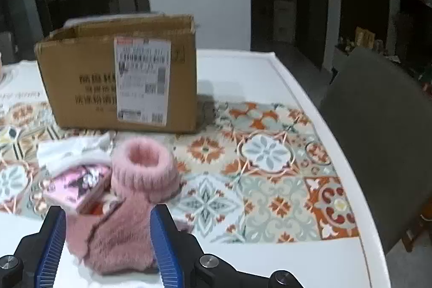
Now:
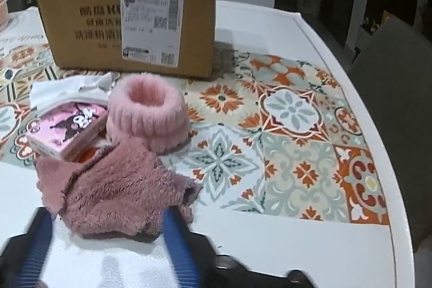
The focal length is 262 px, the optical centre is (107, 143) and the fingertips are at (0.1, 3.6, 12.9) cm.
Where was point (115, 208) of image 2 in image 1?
[128, 250]
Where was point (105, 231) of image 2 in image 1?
[121, 268]
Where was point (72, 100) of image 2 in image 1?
[80, 162]
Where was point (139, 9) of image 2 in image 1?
[131, 77]
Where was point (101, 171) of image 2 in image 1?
[115, 223]
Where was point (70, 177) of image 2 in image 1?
[91, 229]
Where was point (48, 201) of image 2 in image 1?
[74, 248]
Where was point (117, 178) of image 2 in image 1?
[127, 227]
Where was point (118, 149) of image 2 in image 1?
[125, 204]
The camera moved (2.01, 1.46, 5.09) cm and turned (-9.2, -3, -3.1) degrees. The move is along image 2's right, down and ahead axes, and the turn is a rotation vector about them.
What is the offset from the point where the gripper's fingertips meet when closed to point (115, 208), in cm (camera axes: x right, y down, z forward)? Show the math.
Same point in image 1: (128, 250)
Lens distortion: small
With the camera's turn undone = (128, 250) rotated by (9.2, 3, 3.1) degrees = (136, 205)
Parallax in x = 136 - 115 = 21 px
Pixels from centre = 136 - 107 = 29 px
Depth = (focal length * move right - pixels from centre * move ahead) / parallax = (262 * 2.01 - 29 * 5.09) / 21 = (526.62 - 147.61) / 21 = 379.01 / 21 = 18.0 cm
Right of the camera = (x - centre x) * depth / focal length = (115 - 107) * 18.0 / 262 = 0.5 cm
Down from the camera = (y - centre y) * depth / focal length = (208 - 143) * 18.0 / 262 = 4.5 cm
Offset = (right, down, depth) - fingertips = (0.5, 4.5, 18.0) - (0.1, 3.6, 12.9) = (0.4, 0.9, 5.1) cm
If I closed now, would that point be between the fingertips? no
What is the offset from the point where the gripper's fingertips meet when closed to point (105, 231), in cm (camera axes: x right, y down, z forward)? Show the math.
Same point in image 1: (121, 268)
Lens distortion: large, but it mostly cancels out here
With the camera's turn undone = (121, 268) rotated by (9.2, 3, 3.1) degrees = (128, 221)
Parallax in x = 128 - 105 = 23 px
Pixels from centre = 128 - 107 = 21 px
Depth = (focal length * move right - pixels from centre * move ahead) / parallax = (262 * 2.01 - 21 * 5.09) / 23 = (526.62 - 106.89) / 23 = 419.73 / 23 = 18.2 cm
Right of the camera ≈ -0.1 cm
Down from the camera ≈ 6.4 cm
Offset = (right, down, depth) - fingertips = (-0.1, 6.4, 18.2) - (0.1, 3.6, 12.9) = (-0.2, 2.8, 5.3) cm
If I closed now, would that point be between the fingertips? no
